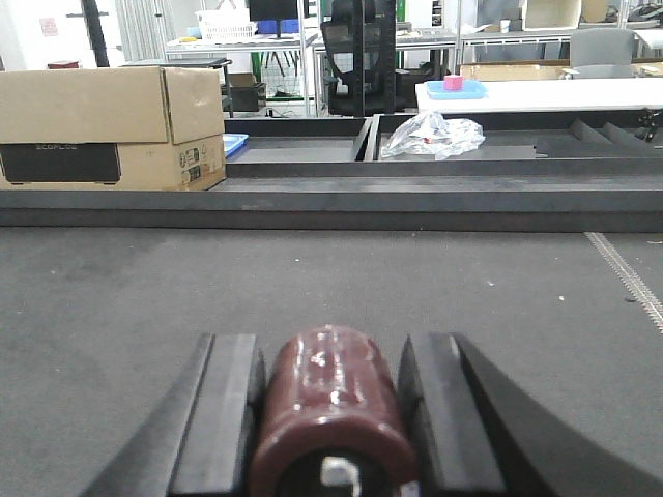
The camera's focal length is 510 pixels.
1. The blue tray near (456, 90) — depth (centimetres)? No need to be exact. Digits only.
196
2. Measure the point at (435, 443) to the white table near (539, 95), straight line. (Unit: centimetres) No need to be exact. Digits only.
198
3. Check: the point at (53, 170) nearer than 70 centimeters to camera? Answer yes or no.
no
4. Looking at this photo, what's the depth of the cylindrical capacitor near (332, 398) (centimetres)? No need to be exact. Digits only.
9
